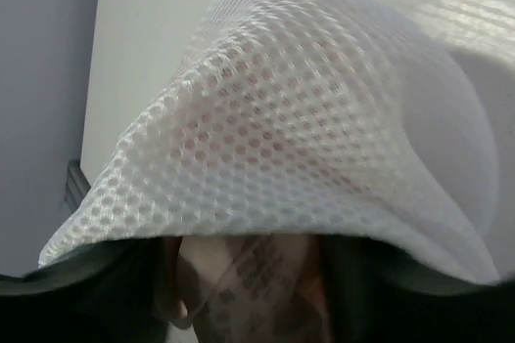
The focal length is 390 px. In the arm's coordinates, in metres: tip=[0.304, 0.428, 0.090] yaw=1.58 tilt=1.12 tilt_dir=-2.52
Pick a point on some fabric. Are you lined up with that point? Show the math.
Fabric: at (311, 113)
Where the gripper would land if lowered straight down: (363, 193)
Offset right in the image ~ 0.047 m (measured in the arm's xy plane; from this camera angle, the point appears left of the landing spot)
Offset up in the image ~ 0.033 m
Image right, in the arm's axes = (cos(yaw), sin(yaw)) = (cos(1.58), sin(1.58)) = (-0.009, 1.000)
Image up, in the arm's axes = (-sin(yaw), cos(yaw)) = (-1.000, -0.009)
Move = offset right * image right + offset up * image up = 0.047 * (-0.009, 1.000) + 0.033 * (-1.000, -0.009) = (-0.033, 0.047) m
Goal = tip + move = (0.304, 0.428) + (-0.033, 0.047) = (0.271, 0.475) m
Length of the move = sqrt((-0.033)**2 + 0.047**2) = 0.057 m
Lined up (within 0.02 m)? 0.057 >= 0.02, so no
